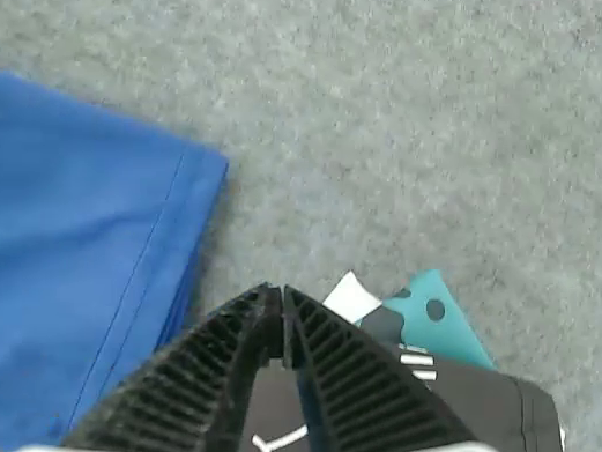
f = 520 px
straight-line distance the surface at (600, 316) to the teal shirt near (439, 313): 135 millimetres
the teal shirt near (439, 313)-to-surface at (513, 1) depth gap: 54 millimetres
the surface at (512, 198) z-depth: 291 millimetres
